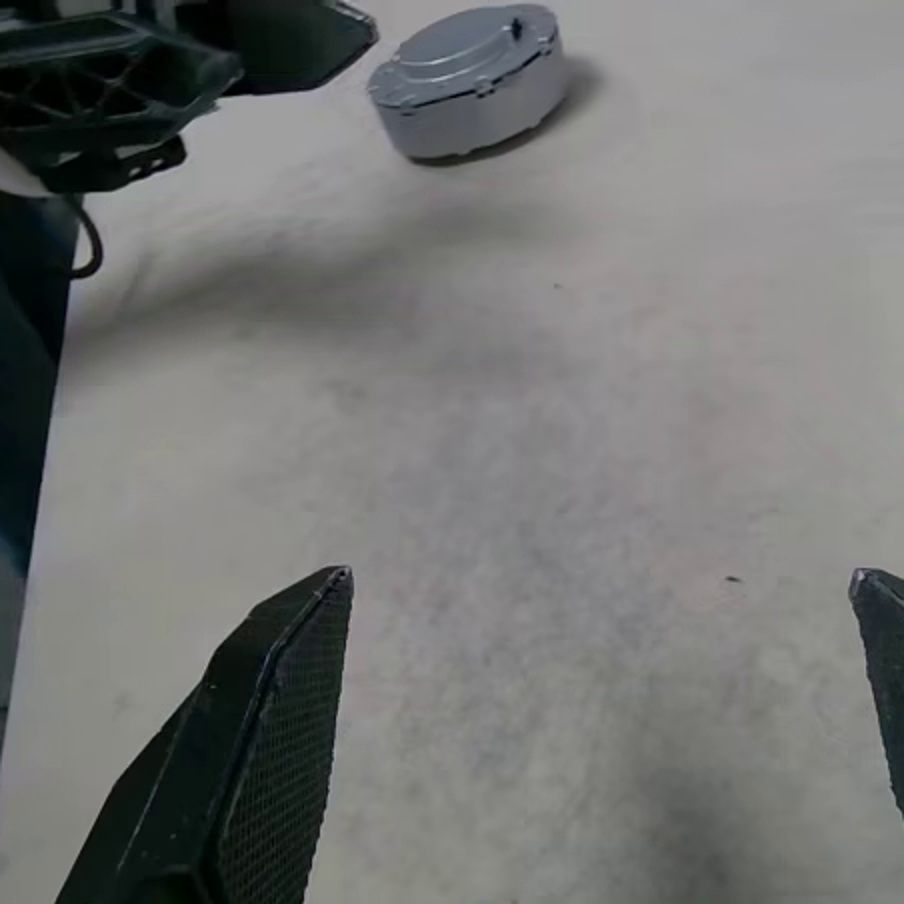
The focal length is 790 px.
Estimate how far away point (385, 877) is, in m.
0.14
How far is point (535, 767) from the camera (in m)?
0.15
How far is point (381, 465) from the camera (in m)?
0.21
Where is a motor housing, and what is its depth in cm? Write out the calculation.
Position in the image: (469, 85)
Opposite edges: (376, 113), (562, 51)
Span in pixels = sqrt((562 - 376)**2 + (113 - 51)**2) = 196 px
Physical span ~ 7.8 cm
Depth = focal length * physical span / span in pixels = 790 * 7.8 / 196 = 31.4 cm
